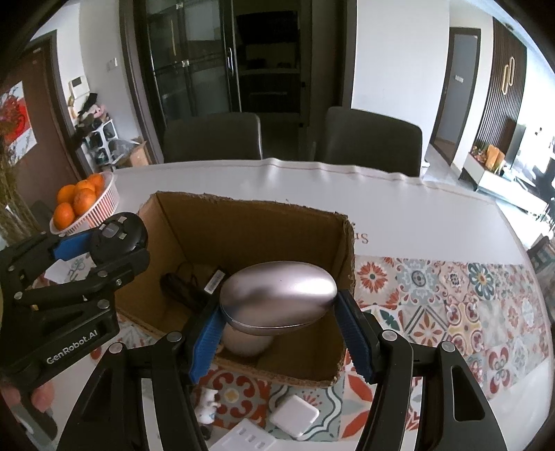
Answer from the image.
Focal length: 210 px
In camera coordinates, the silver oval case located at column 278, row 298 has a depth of 9.2 cm.
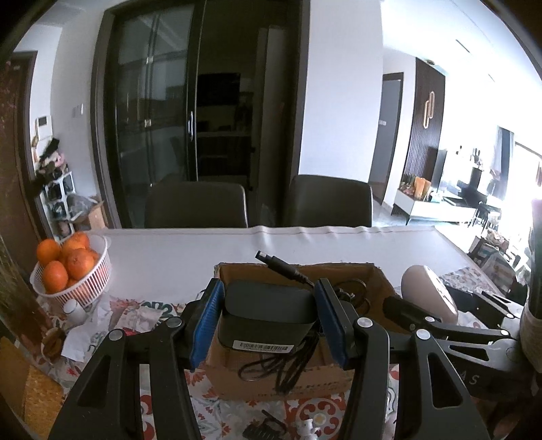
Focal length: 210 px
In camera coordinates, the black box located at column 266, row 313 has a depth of 9.3 cm.
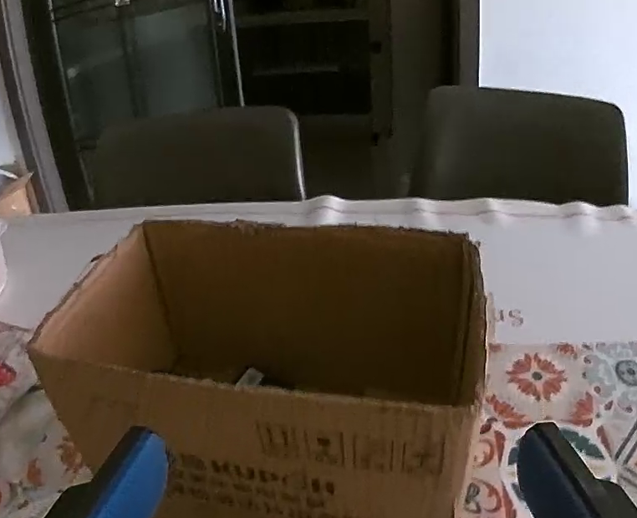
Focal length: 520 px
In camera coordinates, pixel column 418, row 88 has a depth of 160.1 cm.
